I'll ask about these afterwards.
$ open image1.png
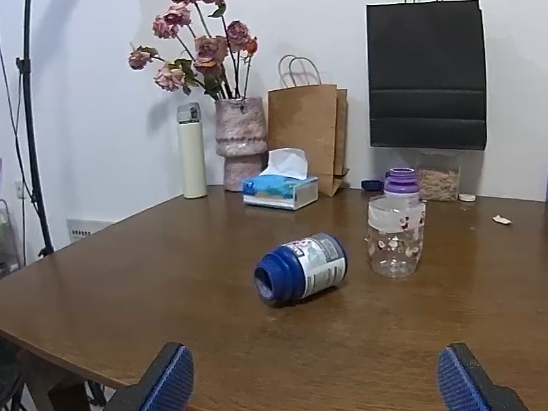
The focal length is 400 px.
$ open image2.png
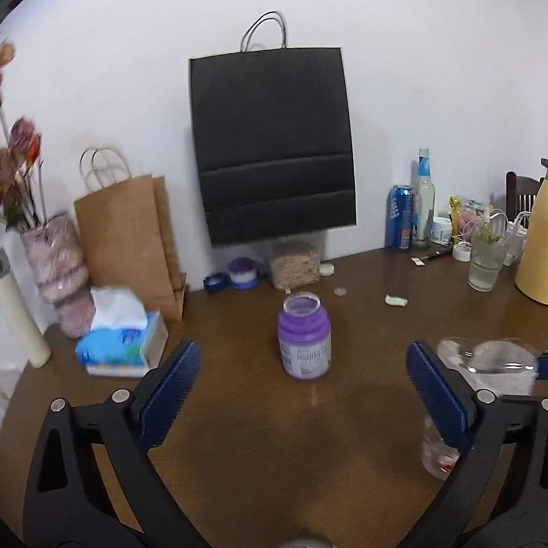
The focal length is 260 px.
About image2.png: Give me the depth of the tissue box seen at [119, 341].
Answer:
The depth is 11.4 inches.
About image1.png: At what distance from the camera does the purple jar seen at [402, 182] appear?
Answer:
26.0 inches or so.
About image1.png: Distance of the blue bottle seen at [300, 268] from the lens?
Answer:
Its depth is about 16.5 inches.
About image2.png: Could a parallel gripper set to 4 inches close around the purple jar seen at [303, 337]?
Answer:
yes
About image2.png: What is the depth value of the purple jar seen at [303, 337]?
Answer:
It's about 10.9 inches away.
